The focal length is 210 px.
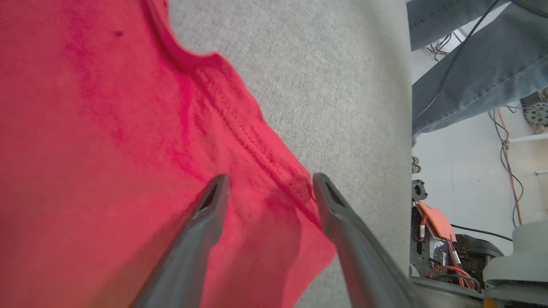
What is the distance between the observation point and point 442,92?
487mm

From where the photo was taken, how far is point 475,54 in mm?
418

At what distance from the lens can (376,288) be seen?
5.5 centimetres

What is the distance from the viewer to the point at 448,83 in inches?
18.59

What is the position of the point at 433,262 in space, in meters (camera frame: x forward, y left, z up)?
(0.468, -0.368, -0.259)

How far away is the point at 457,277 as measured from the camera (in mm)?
425

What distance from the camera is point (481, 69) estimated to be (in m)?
0.413

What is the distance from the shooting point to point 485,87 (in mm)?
418

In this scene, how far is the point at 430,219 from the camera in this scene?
0.485 m

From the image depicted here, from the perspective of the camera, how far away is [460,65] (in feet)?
1.469
